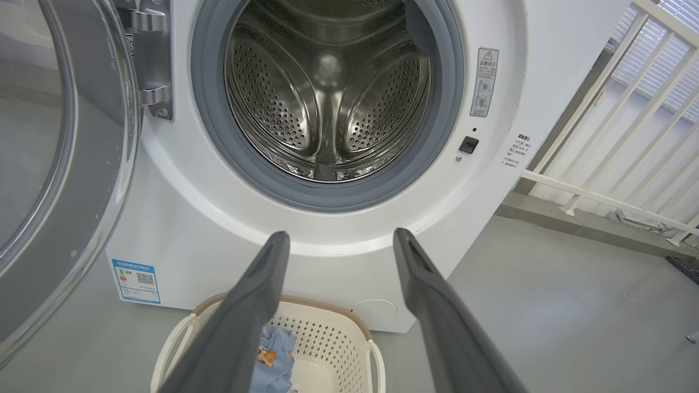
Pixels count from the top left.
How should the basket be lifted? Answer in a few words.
By its side handles, kept level.
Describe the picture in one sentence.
A gripper points toward a white front-loading washing machine, with a laundry basket holding some blue fabric on the grey floor below and a white railing to the right.
distance from camera to the grey gasket seen at [447, 109]? (Unit: cm) A rough figure will do. Digits only.
34
Along the camera's depth axis, how much farther is point [627, 178] than point [603, 357]? (Unit: cm) A rough figure will do. Digits only.
54
how far past the steel drum seen at [328, 81] is point [648, 234], depth-wise
(Unit: cm) A rough figure will do. Digits only.
84
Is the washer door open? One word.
Yes
